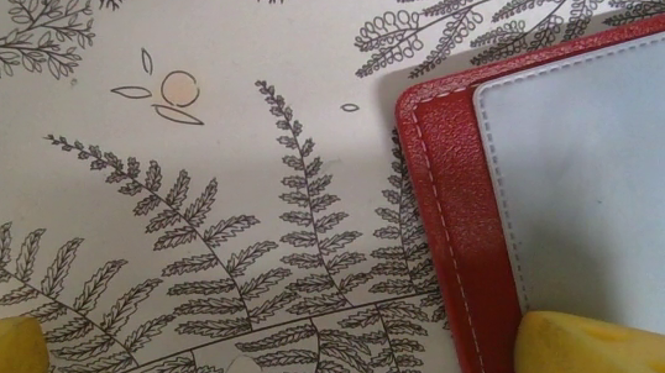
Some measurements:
Where's the card holder at x=448, y=234 relative to you, gripper frame, all three ways (metres)?
Answer:
The move is 0.032 meters right, 0.019 meters up and 0.008 meters forward.
